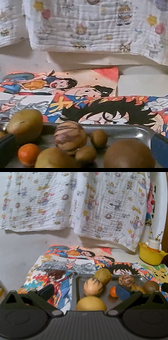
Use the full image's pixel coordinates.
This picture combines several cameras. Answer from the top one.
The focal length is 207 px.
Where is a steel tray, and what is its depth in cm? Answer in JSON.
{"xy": [136, 130], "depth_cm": 32.2}
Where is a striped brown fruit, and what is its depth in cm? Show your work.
Pixel: (70, 137)
Opposite edges: (59, 124), (78, 149)
Size in pixels = √((78 − 59)² + (149 − 124)²) = 31 px
Actual size ≈ 4.3 cm
Depth = focal length × actual size / size in pixels = 207 × 4.3 / 31 = 28.7 cm
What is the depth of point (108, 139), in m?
0.321
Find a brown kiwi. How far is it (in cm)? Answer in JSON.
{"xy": [128, 162], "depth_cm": 21.2}
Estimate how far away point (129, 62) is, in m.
0.571
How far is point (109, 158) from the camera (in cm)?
23.1
